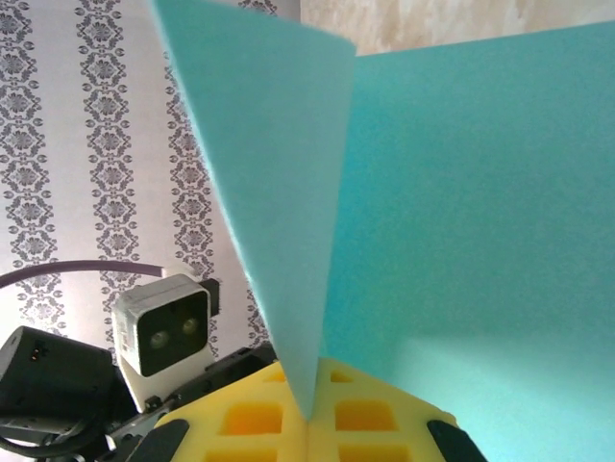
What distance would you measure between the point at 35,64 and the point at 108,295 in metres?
0.403

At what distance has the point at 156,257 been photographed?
0.707 metres

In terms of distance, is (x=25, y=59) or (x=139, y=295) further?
(x=25, y=59)

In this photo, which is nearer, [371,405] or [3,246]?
[371,405]

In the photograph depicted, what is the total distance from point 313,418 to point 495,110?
0.351ft

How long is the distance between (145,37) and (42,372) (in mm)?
612

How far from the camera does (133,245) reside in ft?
2.272

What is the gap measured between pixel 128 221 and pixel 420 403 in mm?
709

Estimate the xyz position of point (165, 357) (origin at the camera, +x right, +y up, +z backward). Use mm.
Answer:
(-75, -65, -199)

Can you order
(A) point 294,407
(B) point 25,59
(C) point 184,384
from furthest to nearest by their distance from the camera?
(B) point 25,59
(C) point 184,384
(A) point 294,407

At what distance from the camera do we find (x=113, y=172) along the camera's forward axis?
0.667m

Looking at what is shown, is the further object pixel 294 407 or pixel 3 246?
pixel 3 246

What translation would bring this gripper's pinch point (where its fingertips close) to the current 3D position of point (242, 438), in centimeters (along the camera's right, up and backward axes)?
(-1.1, 0.3, 3.4)

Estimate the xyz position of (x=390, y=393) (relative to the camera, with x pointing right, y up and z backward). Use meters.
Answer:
(0.016, -0.030, -0.072)

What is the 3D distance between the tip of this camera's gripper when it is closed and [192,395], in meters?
0.140

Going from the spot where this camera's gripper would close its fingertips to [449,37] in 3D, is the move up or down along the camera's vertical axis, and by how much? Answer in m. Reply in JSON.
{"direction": "up", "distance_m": 0.173}

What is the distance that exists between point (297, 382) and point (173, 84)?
0.711m

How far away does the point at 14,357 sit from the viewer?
0.707 feet

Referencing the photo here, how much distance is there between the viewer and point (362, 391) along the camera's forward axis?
2.87 inches

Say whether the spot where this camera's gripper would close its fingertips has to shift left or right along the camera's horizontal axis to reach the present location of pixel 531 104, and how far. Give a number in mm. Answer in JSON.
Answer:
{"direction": "right", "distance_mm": 70}

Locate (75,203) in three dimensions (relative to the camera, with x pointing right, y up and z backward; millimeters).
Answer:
(-407, 55, -657)

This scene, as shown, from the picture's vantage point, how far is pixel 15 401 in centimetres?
21.2

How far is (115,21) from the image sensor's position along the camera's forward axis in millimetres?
631

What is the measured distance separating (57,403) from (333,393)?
0.229 metres

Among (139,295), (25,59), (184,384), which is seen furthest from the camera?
(25,59)

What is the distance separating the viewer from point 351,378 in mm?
78

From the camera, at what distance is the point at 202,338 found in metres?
0.214
